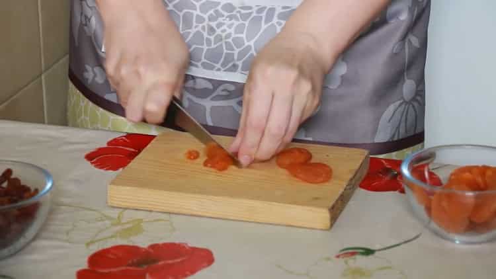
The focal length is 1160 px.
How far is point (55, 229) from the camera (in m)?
1.177
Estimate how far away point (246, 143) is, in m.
1.295
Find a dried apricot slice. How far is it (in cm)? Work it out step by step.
Location: (311, 172)
Edge pixels: (286, 168), (332, 174)
Size in pixels = sqrt((332 - 286)^2 + (174 - 168)^2) = 46 px
True size ≈ 5.0 cm
Depth = focal length * true size / size in pixels = 1160 * 5.0 / 46 = 126.1 cm
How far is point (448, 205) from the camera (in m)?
1.133
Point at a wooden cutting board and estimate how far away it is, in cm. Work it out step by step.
Location: (237, 184)
Edge pixels: (112, 180), (354, 190)
Size in pixels = sqrt((354 - 112)^2 + (190 - 180)^2) = 242 px
True size ≈ 25.5 cm
Depth = focal length * true size / size in pixels = 1160 * 25.5 / 242 = 122.2 cm
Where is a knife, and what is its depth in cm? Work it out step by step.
Location: (194, 126)
Edge pixels: (169, 105), (241, 166)
Size in pixels = sqrt((241 - 169)^2 + (166 - 105)^2) = 94 px
True size ≈ 10.8 cm
Depth = focal length * true size / size in pixels = 1160 * 10.8 / 94 = 133.3 cm
